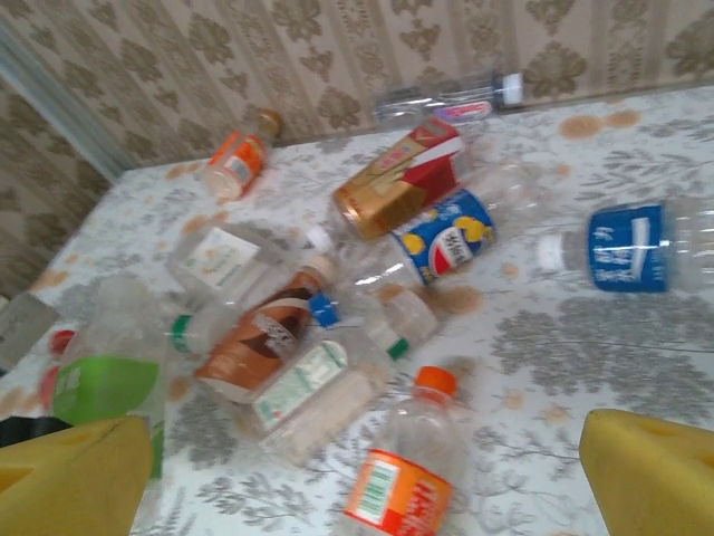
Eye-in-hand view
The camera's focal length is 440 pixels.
> Give the depth of the orange-labelled bottle located at (407, 475) relative to the camera. Use meters.
0.257 metres.
> what's the real distance the orange-labelled bottle located at (407, 475) to the surface at (413, 332)
Use meters.
0.112 metres.
> the surface at (679, 280) vs the surface at (196, 363), which is further away
The surface at (196, 363).
> please estimate depth for the surface at (470, 516)
Use meters.
0.281 metres.
> Which is further into the scene, the surface at (620, 60) or the surface at (540, 296)?
The surface at (620, 60).
> Work out whether the surface at (413, 332) or the surface at (311, 254) is the more distant one.
The surface at (311, 254).
> Not the pixel distance, the real one: how far is the surface at (540, 296) from the surface at (196, 363) in meters?
0.341 metres.
> Measure the surface at (679, 280) to the surface at (311, 254), straight line. Use meters.
0.339 metres.
